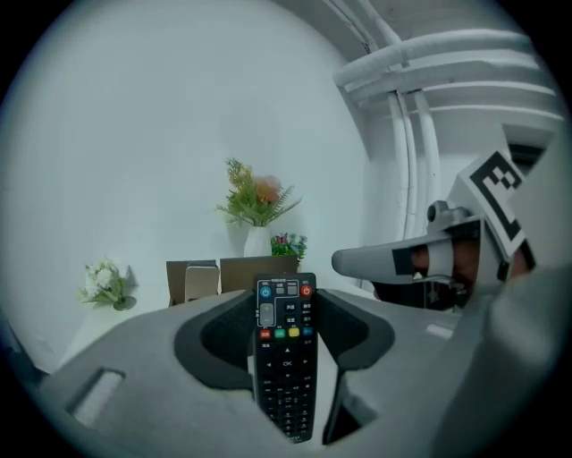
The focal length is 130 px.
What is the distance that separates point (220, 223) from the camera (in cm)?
40.1

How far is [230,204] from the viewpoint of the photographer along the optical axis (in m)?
0.31

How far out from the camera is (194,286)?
0.14 meters

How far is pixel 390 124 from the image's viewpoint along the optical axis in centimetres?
79.7

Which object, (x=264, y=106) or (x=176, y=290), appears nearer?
(x=176, y=290)

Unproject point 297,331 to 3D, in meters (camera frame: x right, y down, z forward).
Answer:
(0.008, 0.074, 0.082)

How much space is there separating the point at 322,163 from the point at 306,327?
0.70m

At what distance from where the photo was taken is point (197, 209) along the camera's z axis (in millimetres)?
355

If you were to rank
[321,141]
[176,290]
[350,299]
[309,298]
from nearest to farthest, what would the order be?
1. [350,299]
2. [309,298]
3. [176,290]
4. [321,141]

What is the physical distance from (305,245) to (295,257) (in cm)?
21.9

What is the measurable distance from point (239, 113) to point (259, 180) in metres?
0.32

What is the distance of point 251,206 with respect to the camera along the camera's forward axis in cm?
30.3

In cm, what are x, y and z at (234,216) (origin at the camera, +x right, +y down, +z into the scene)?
(-12.6, -2.5, 31.6)

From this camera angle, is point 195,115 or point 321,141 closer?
point 195,115

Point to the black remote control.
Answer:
[287,367]

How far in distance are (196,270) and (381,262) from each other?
18.7cm

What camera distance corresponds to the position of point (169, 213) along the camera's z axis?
309mm

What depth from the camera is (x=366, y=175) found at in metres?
0.97
